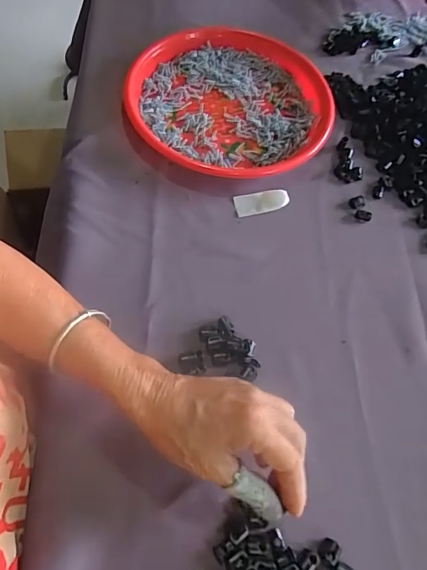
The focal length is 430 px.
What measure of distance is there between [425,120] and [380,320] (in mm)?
250

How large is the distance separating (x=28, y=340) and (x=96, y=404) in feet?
0.290

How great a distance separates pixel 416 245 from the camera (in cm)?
47.8

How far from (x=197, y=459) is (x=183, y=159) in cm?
29.7

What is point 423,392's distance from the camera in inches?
16.35

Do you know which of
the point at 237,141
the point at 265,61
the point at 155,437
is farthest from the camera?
the point at 265,61

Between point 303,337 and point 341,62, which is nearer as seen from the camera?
point 303,337

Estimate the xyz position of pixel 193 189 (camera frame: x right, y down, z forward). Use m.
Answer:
(-0.026, -0.108, 0.464)

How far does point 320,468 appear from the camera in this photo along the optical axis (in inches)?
14.97

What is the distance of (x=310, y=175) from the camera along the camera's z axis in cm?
49.2

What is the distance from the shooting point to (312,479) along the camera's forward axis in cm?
37.7

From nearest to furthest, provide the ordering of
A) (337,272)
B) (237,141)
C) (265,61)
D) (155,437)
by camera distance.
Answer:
1. (155,437)
2. (337,272)
3. (237,141)
4. (265,61)

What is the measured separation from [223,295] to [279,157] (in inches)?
7.04

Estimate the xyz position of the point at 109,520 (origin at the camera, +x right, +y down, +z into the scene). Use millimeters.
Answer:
(-81, 171, 333)

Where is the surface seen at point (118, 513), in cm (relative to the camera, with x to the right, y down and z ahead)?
(-7.5, 16.7, 33.5)

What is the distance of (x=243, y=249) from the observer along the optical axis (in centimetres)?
43.9

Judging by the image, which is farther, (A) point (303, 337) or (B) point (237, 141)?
(B) point (237, 141)

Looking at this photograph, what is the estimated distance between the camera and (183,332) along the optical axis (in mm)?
402

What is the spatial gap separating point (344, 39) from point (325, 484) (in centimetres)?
54.5

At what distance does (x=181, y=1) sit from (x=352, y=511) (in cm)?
71.7

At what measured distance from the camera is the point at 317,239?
460 millimetres

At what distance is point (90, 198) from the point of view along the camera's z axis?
0.434 m

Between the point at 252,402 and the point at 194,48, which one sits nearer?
the point at 252,402
